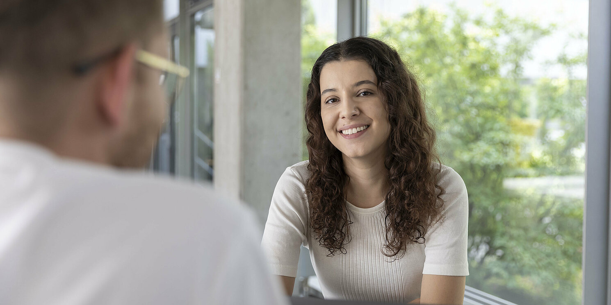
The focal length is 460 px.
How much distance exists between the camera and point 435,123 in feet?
6.98

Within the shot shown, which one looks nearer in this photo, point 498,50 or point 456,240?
point 456,240

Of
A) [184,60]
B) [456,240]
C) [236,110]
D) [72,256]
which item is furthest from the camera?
[184,60]

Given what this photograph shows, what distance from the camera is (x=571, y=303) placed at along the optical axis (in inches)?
89.9

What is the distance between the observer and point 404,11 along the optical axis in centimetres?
341

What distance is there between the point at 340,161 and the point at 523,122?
1384 mm

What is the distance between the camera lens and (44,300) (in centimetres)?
41

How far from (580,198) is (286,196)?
146cm

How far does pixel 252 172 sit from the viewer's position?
3521 mm

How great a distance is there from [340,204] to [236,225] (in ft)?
4.28

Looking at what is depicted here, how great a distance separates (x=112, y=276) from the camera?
41 centimetres

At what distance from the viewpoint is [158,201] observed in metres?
0.45

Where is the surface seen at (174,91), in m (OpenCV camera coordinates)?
(-0.21, -0.10, 0.72)

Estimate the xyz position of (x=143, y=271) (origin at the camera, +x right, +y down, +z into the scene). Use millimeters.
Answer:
(-149, 109, 421)

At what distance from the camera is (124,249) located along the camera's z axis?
0.42 metres

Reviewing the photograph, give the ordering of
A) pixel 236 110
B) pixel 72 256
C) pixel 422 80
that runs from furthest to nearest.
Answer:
pixel 236 110
pixel 422 80
pixel 72 256

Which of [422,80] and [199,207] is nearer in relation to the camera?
[199,207]

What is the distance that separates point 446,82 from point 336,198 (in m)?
1.77

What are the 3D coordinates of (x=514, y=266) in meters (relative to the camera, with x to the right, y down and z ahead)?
(1.22, 0.67, 2.68)

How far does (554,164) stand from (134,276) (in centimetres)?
249

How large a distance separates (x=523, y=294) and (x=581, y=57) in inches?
52.0

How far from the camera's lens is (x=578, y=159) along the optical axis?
88.2 inches

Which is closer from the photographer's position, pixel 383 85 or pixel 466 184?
pixel 383 85
